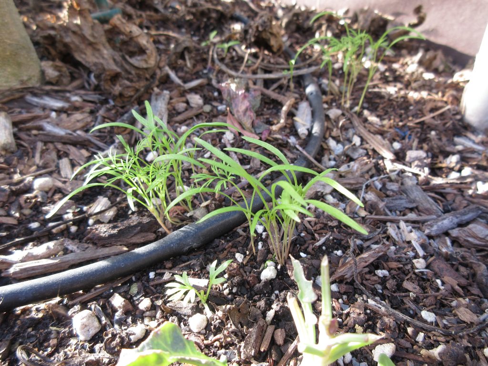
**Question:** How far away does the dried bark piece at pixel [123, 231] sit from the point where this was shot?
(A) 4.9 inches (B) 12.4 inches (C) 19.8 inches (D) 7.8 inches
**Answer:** (A)

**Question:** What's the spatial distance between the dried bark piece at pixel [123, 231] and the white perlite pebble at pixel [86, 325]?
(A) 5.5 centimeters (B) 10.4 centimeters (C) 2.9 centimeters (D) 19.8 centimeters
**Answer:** (C)

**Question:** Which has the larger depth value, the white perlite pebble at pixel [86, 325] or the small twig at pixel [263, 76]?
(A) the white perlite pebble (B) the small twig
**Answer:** (B)

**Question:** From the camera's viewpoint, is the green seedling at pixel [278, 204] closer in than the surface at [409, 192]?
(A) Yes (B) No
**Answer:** (A)

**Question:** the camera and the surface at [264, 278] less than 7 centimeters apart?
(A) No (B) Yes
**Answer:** (A)

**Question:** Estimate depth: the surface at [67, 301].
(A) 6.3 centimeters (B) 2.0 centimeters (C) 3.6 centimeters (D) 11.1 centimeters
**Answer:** (D)

